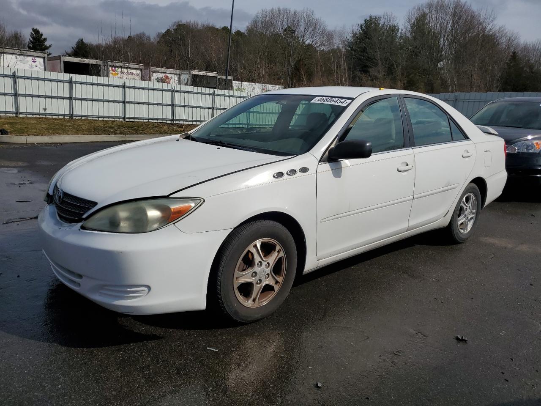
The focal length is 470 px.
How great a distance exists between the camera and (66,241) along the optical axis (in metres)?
2.79

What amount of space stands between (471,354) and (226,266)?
1634 mm

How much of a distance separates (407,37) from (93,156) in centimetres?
5413

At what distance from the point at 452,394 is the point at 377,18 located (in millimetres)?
56542

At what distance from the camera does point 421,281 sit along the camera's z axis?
4.17 m

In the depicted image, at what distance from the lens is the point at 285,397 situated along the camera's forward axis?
97.0 inches

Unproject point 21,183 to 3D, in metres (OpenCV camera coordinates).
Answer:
(-4.00, -0.31, 7.62)

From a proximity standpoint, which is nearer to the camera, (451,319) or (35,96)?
(451,319)

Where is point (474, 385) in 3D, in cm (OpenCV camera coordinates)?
(114, 102, 265)

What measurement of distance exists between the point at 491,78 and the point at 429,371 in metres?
43.5

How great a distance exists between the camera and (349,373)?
270 cm

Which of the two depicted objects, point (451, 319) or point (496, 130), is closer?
point (451, 319)

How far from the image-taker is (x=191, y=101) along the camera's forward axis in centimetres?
2358

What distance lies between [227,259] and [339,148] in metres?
1.17

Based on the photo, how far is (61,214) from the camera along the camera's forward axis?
9.88 ft

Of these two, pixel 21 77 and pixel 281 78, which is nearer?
pixel 21 77

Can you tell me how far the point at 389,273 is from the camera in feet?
14.2

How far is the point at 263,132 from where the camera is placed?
3965 millimetres

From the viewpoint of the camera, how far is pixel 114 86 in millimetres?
21391

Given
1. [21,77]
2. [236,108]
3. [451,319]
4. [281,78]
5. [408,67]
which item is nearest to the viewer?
[451,319]

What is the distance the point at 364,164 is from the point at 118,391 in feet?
7.72

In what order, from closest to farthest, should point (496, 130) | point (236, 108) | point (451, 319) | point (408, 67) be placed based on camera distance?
point (451, 319) < point (236, 108) < point (496, 130) < point (408, 67)

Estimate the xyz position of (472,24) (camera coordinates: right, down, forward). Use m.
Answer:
(20.74, -18.31, 48.75)
